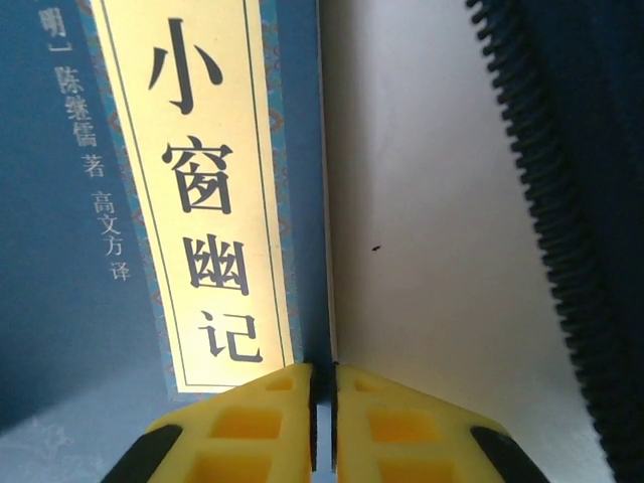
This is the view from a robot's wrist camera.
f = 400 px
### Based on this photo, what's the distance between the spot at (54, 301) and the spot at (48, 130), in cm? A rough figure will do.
About 5 cm, straight-line.

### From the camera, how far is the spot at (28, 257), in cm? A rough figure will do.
10 cm, roughly.

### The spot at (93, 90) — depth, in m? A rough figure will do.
The spot at (93, 90) sits about 0.08 m away.

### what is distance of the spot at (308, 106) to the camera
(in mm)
It's about 75 mm away.

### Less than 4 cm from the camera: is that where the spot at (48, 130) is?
No.

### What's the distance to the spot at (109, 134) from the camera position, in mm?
85 mm.

